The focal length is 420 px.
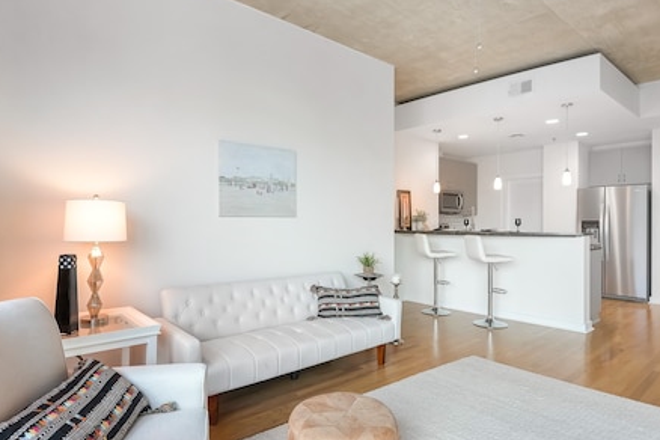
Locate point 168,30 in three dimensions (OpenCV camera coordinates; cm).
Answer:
(-124, -143, 324)

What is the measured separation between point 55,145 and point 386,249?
336 centimetres

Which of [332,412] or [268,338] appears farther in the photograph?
[268,338]

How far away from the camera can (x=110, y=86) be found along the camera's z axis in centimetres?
296

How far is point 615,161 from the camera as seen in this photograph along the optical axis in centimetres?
768

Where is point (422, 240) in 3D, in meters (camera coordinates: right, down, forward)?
(1.24, 0.28, 5.62)

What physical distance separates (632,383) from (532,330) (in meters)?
1.52

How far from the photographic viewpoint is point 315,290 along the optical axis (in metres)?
3.69

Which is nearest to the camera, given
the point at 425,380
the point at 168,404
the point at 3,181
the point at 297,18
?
the point at 168,404

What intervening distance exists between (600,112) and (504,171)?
308cm

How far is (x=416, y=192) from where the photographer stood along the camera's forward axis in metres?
7.01

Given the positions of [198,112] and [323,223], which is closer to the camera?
[198,112]

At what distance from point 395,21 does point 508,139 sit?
12.7ft

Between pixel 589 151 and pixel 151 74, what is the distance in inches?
306

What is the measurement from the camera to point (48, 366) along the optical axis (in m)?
1.59

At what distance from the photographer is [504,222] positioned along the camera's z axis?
8.59 meters

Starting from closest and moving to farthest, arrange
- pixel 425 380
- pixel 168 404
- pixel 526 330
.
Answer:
pixel 168 404
pixel 425 380
pixel 526 330

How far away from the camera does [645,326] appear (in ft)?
16.1

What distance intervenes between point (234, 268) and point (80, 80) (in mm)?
1756

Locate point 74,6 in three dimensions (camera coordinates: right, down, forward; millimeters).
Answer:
(-1708, -1419, 2844)

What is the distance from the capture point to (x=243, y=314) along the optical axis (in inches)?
129

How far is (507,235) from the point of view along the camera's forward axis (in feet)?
17.7
